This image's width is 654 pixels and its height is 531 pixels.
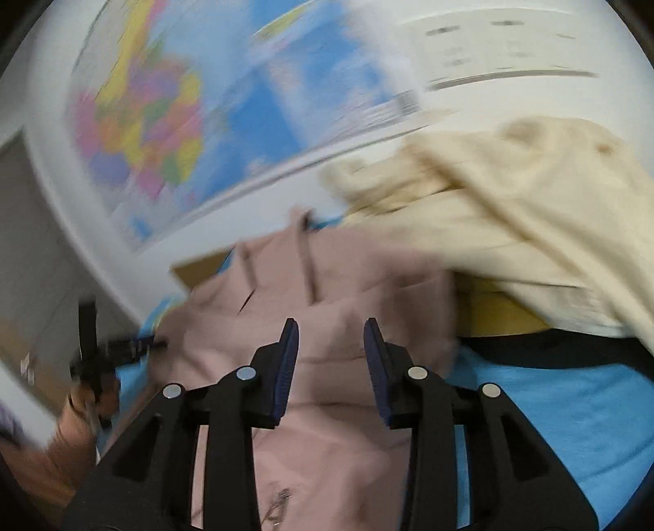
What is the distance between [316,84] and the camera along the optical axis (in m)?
0.23

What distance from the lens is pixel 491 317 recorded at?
0.14 meters

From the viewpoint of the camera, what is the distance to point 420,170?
0.17 meters

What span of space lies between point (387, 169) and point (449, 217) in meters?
0.06

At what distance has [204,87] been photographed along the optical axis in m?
0.26

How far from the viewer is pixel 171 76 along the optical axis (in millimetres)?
250

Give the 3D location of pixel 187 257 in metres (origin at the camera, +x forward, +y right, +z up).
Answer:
(0.539, -0.339, 0.018)

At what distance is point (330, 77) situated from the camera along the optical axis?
21.9cm

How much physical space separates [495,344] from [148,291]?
3.337 ft

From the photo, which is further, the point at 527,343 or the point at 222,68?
the point at 222,68

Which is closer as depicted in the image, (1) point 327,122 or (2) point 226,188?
(1) point 327,122

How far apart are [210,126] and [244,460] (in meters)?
0.39

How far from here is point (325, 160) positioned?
0.29 meters

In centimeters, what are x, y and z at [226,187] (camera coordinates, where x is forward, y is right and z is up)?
(36.7, -16.2, 12.6)

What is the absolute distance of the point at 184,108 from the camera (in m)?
0.29

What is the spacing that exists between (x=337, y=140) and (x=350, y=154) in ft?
0.08

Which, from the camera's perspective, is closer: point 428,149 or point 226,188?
point 428,149
